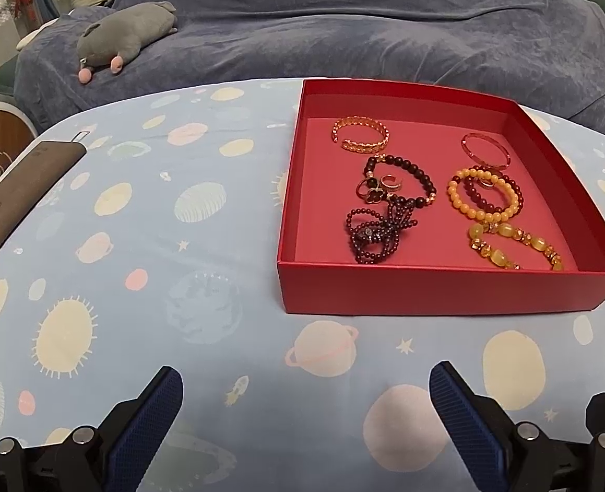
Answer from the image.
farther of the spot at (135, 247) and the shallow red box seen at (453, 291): spot at (135, 247)
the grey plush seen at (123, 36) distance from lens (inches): 29
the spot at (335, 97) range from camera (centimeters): 31
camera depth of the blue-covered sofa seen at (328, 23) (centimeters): 80
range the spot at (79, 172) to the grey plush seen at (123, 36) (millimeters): 777
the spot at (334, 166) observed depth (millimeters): 274
